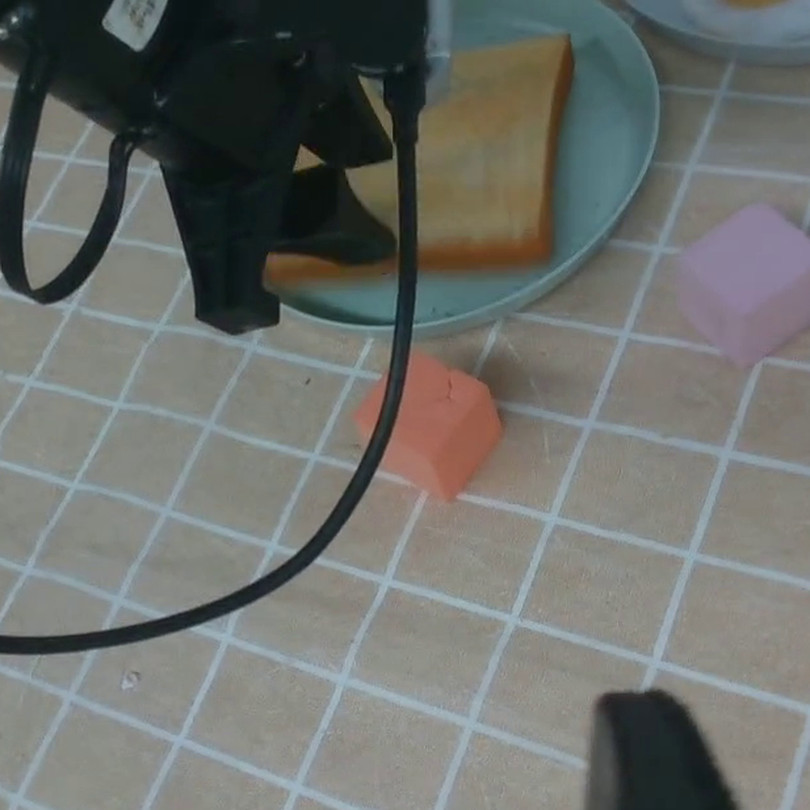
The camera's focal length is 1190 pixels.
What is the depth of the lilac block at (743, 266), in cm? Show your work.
True size: about 4.6 cm
Endpoints: (716, 228), (793, 337)
Size in the image = sqrt((793 - 716)^2 + (337 - 228)^2) = 133 px
Depth = focal length * true size / size in the image = 1190 * 4.6 / 133 = 41.2 cm
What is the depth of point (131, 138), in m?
0.36
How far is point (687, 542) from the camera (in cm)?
40.0
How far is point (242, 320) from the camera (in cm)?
39.1
